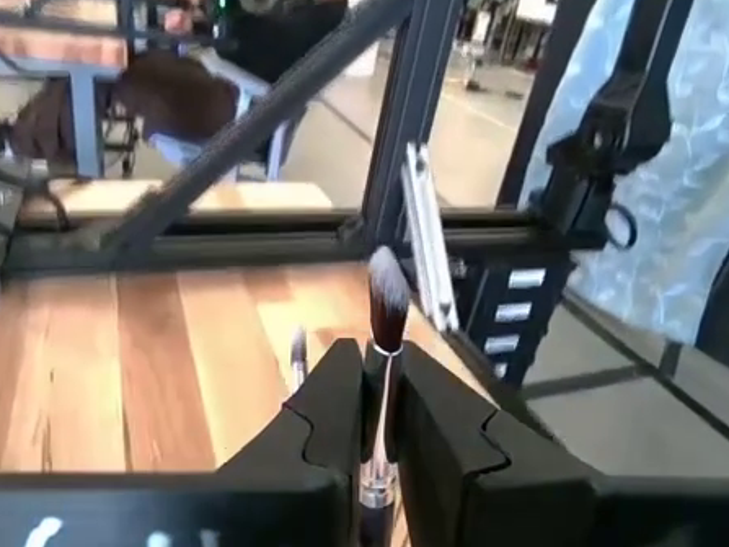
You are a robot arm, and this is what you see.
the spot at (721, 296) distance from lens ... 72.9 in
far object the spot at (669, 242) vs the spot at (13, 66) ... the spot at (669, 242)
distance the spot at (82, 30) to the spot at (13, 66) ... 6.9 in
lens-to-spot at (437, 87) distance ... 16.1 in
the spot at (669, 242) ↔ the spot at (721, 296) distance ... 9.8 in
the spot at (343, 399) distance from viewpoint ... 3.0 in
